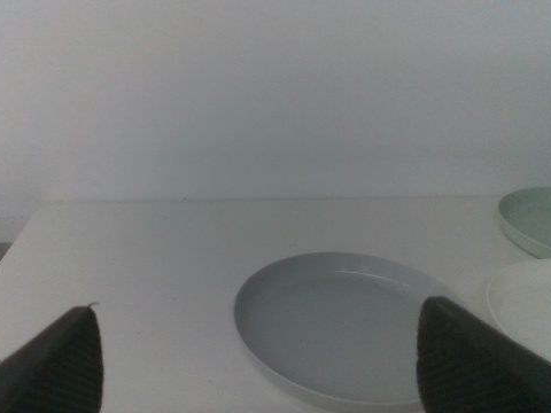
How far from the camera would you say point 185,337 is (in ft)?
1.299

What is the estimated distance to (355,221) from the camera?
1.932ft

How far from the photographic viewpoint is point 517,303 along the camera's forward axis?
1.473 ft

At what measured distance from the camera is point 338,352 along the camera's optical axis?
381 millimetres

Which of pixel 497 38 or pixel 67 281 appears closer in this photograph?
pixel 67 281

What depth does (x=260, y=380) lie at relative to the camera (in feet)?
1.172

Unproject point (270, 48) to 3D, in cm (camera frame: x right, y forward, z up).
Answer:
(-0.6, 56.4, 17.1)

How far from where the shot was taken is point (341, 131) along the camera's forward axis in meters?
0.614

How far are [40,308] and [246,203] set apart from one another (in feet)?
0.901

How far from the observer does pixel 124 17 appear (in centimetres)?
53.5

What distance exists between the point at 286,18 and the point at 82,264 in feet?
1.072

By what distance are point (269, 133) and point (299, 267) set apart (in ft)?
0.651

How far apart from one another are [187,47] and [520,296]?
404 mm

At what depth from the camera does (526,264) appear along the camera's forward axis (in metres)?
0.490

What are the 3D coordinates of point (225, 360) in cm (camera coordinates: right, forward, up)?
(-3.6, 37.3, -11.1)

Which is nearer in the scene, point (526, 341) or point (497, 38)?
point (526, 341)

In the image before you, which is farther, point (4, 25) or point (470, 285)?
point (4, 25)

